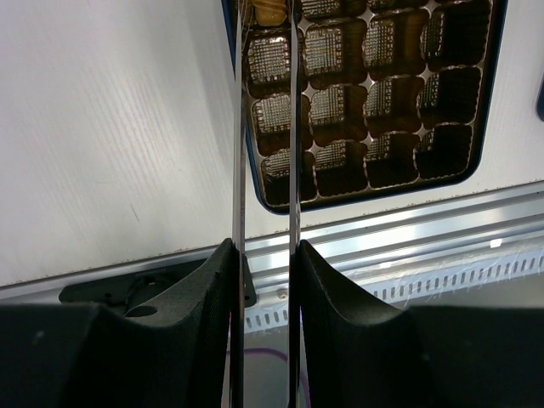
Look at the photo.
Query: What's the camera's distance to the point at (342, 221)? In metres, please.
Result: Approximately 0.349 m.
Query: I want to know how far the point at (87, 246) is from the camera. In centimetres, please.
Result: Roughly 33.0 cm from the viewpoint.
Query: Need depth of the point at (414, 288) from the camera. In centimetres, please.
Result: 40.3 cm from the camera.
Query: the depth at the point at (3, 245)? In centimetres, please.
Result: Around 32.0 cm.
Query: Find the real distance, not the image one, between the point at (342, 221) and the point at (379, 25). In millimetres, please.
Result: My estimate is 182 mm.
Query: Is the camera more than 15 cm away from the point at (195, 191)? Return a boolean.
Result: True
